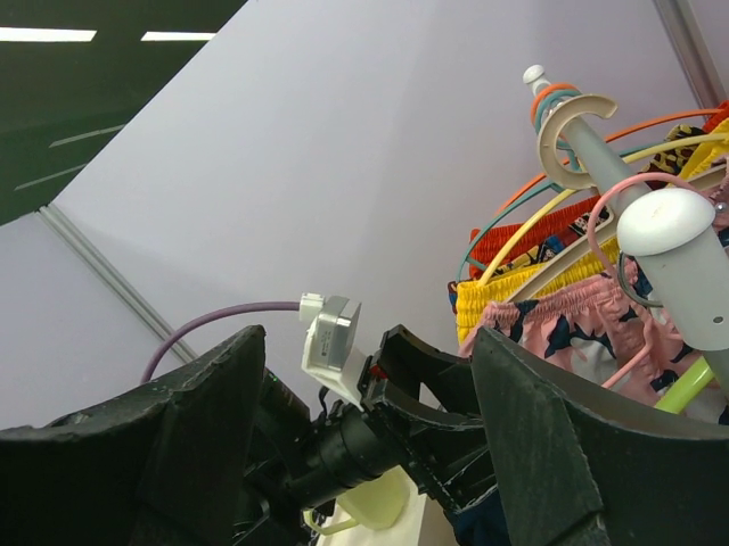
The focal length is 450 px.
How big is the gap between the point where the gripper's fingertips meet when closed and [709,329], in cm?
12.9

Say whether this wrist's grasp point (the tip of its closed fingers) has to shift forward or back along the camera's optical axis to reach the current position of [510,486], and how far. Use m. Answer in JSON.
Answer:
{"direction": "back", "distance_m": 0.040}

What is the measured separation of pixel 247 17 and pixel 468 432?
77.4 cm

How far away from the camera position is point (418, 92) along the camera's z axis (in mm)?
767

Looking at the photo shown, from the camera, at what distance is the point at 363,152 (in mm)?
834

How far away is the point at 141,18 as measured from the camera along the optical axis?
9.449 ft

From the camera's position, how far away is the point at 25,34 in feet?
7.802

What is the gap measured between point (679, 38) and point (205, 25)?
317.9 cm

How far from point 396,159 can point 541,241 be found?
38.0 cm

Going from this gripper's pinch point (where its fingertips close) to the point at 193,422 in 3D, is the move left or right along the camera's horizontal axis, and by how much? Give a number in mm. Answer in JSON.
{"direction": "left", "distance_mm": 34}

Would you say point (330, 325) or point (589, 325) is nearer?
point (330, 325)

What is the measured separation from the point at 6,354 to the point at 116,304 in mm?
258

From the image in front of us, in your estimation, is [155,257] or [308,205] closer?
[308,205]

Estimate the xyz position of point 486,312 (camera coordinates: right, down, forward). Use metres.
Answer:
(0.116, 0.034, 0.439)

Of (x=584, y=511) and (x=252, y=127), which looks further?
(x=252, y=127)

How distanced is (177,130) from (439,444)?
32.88 inches

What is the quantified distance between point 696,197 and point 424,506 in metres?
0.464

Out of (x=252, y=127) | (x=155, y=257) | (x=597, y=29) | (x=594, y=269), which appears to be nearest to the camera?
(x=594, y=269)

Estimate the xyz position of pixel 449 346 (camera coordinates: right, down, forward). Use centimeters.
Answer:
(18.2, 15.5, 101.0)

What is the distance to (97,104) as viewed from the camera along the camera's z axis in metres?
3.029

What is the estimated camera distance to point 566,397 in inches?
3.35

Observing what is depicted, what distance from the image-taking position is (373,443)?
1.012ft

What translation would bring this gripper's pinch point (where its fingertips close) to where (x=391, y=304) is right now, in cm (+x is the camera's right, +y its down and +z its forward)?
(5.1, 3.9, 83.4)

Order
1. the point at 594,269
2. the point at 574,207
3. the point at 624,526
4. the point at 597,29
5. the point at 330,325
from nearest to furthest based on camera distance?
the point at 624,526 < the point at 330,325 < the point at 594,269 < the point at 574,207 < the point at 597,29

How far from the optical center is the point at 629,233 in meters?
0.164

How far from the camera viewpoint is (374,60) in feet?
2.481

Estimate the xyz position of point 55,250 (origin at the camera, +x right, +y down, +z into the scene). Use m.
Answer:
(-0.723, -0.062, 1.017)
